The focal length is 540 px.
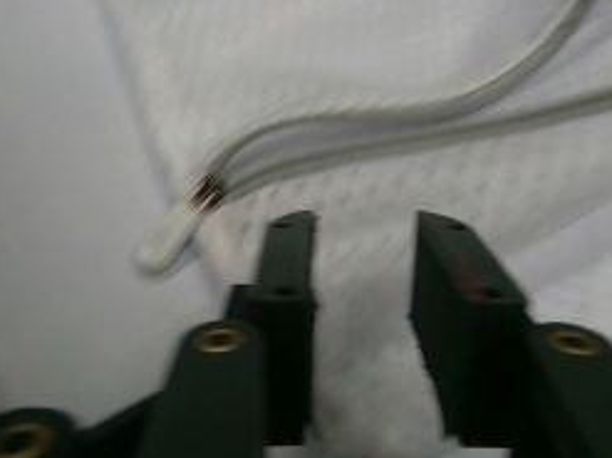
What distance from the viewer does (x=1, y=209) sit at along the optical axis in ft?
0.48

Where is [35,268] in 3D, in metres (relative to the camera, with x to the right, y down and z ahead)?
(-0.068, 0.010, 0.136)

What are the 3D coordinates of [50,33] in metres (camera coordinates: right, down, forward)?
(-0.089, -0.068, 0.187)

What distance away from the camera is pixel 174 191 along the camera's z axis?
5.62 inches

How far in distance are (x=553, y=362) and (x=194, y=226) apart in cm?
8.9

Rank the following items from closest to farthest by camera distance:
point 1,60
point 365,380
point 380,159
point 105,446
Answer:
point 105,446 → point 365,380 → point 380,159 → point 1,60

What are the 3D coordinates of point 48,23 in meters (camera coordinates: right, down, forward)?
(-0.091, -0.073, 0.190)

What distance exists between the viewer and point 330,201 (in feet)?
0.47

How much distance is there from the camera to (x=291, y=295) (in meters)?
0.08

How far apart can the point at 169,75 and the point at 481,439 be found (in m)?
0.14

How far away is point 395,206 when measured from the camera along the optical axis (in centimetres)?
14.2

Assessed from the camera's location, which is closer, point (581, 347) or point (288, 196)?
point (581, 347)

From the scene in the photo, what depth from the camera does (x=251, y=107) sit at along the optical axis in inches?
6.41

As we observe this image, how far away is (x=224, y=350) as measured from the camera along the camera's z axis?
69mm

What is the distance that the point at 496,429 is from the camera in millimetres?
77

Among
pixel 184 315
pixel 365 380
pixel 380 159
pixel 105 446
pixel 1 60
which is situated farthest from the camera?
pixel 1 60

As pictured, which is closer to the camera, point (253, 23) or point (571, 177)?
point (571, 177)

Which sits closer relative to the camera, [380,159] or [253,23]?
[380,159]

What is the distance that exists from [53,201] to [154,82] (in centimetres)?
5.0

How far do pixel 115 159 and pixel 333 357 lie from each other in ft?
0.29

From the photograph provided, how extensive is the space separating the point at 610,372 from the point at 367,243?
0.07m

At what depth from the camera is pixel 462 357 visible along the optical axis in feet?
0.25

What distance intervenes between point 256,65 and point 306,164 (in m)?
0.04
